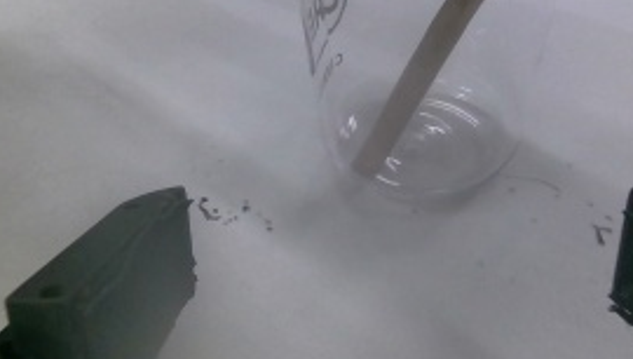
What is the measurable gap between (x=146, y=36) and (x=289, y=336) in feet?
0.614

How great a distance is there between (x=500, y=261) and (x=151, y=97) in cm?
16.4

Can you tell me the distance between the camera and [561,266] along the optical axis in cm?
15.2

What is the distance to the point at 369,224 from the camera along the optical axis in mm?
171

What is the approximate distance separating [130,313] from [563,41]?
227 mm

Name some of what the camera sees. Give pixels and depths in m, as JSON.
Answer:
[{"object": "pale straw", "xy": [413, 92], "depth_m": 0.158}]

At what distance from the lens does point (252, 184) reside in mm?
190

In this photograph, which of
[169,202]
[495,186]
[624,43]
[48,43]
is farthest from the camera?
[48,43]

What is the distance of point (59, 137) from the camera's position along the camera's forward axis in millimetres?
219

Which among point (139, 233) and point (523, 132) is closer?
point (139, 233)

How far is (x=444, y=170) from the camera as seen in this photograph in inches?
7.24

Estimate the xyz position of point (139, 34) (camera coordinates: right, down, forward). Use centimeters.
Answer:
(-9.1, -7.5, 27.0)

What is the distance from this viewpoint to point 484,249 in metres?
0.159

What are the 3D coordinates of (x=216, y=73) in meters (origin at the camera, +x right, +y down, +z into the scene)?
(-0.045, -0.049, 0.240)

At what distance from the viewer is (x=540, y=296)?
146mm

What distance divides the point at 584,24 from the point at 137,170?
0.706 ft

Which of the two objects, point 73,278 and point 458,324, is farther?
point 458,324

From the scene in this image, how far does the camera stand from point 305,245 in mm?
168
